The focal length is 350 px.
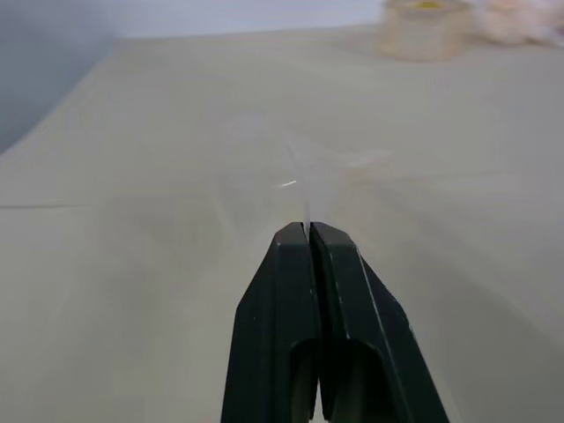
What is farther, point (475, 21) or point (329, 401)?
point (475, 21)

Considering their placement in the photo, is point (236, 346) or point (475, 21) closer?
point (236, 346)

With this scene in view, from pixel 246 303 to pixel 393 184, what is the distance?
0.576 ft

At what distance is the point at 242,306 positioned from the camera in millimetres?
66

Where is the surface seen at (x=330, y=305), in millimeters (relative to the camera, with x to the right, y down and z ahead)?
(9, 17, 64)

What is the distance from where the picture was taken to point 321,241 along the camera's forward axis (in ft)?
0.253

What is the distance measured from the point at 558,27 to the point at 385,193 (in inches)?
17.12

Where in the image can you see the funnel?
(296,167)

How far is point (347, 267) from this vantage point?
0.226 feet

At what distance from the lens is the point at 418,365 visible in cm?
5.7

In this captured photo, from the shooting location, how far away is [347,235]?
0.080 meters

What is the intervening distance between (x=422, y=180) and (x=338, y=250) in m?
0.171

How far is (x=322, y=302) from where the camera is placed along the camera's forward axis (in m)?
0.067

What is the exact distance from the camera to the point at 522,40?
43.4cm

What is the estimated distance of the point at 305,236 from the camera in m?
0.079

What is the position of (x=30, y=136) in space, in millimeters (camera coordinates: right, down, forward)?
(-222, -69, 305)
